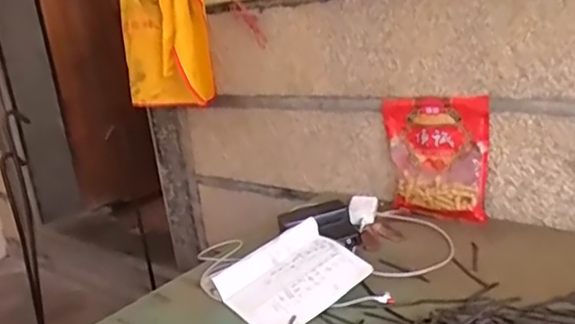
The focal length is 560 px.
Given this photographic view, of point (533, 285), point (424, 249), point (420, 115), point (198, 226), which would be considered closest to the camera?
point (533, 285)

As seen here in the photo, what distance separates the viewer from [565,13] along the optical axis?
0.90m

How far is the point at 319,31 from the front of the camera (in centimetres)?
121.1

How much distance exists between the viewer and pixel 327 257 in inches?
35.24

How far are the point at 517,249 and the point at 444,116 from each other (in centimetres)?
28.5

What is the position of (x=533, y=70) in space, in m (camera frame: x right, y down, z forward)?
(0.418, -0.156, 0.960)

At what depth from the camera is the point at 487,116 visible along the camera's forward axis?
1.03 meters

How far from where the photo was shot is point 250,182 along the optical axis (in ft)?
4.88

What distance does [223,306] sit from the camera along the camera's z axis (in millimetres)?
870

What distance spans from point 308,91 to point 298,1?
199 millimetres

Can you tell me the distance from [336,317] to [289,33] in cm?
67.1

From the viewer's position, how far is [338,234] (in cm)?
103.1

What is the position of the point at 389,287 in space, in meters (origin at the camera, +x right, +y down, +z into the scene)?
(0.154, 0.190, 0.856)

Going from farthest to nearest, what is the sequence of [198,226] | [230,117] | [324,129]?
[198,226] → [230,117] → [324,129]

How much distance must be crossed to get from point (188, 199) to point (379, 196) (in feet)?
2.29

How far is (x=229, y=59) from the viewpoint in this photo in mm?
1336

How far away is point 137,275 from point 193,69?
0.94m

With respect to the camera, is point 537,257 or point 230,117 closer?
point 537,257

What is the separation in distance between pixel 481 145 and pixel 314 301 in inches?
17.59

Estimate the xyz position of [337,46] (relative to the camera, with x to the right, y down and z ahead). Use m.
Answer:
(0.107, -0.247, 1.206)

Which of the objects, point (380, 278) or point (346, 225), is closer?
point (380, 278)

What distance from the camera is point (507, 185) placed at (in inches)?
40.81

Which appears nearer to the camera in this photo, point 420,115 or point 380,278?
point 380,278
